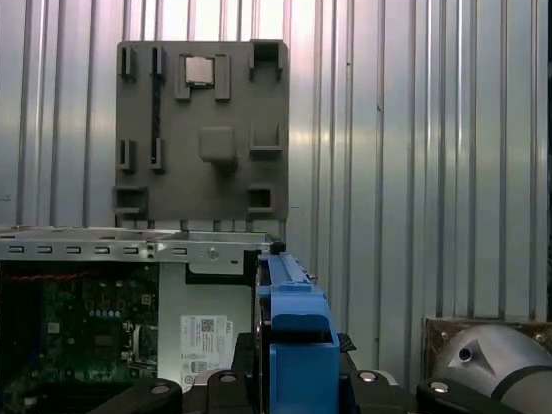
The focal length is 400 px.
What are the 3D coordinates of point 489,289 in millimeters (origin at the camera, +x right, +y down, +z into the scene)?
(268, 103, 504)

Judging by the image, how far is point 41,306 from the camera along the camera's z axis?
0.451 metres

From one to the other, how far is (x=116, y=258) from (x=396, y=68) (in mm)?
401

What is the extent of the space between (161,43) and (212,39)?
0.205 ft

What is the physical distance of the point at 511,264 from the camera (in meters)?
0.506

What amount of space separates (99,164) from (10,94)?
0.140 m

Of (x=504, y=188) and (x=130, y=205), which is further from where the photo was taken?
(x=504, y=188)

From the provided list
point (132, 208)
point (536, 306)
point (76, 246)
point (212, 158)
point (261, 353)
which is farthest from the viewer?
point (536, 306)

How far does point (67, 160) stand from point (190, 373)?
12.04 inches

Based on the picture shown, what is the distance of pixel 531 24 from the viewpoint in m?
0.513

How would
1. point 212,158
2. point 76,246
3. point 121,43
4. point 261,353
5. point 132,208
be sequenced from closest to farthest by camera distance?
point 261,353, point 76,246, point 212,158, point 132,208, point 121,43

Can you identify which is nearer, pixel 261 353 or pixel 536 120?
pixel 261 353

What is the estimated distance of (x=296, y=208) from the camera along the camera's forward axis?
0.490 m

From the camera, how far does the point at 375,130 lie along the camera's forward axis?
49.8 centimetres

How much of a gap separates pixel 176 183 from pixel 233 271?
19.8cm

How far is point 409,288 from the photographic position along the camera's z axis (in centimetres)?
49.9

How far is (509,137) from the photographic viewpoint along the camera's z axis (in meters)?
0.509

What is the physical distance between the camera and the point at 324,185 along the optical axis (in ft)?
1.615

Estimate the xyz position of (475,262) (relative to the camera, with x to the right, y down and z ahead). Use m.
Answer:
(0.250, 0.069, 0.504)

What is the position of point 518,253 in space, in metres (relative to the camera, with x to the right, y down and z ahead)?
(0.306, 0.059, 0.507)

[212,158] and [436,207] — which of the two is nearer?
[212,158]

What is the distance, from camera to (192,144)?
18.68 inches

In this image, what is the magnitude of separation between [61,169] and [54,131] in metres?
0.048
